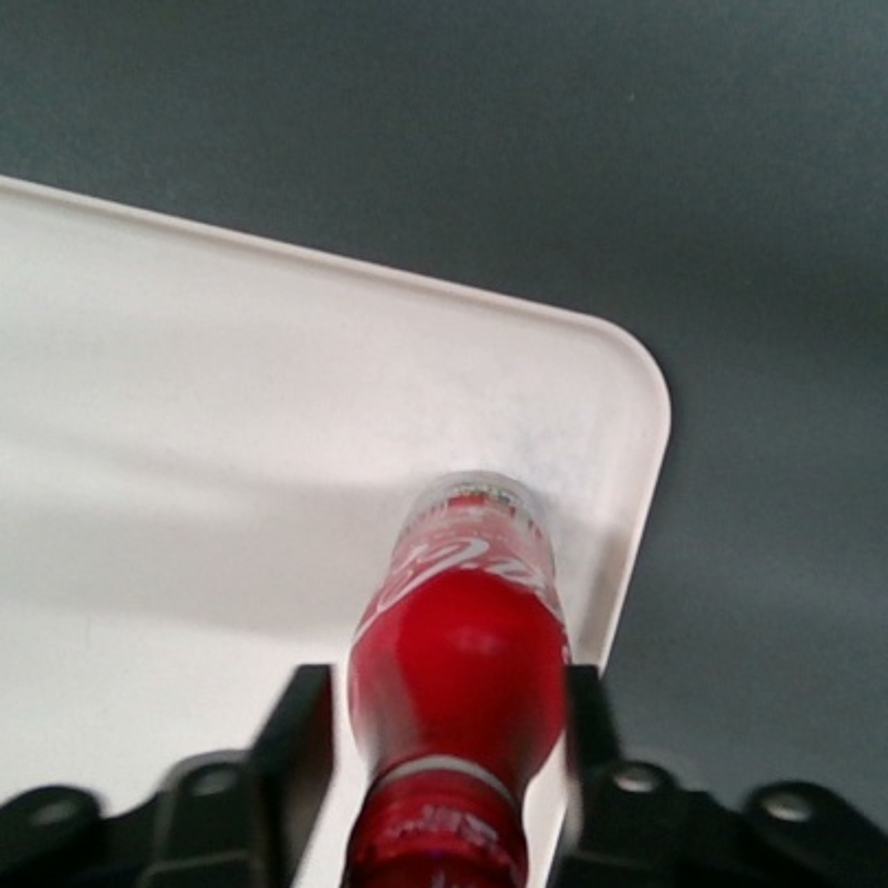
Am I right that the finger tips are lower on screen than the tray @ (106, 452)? Yes.
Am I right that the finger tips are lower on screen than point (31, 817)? No.
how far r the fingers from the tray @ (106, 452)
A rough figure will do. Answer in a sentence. The tray sits 19 cm from the gripper's fingertips.
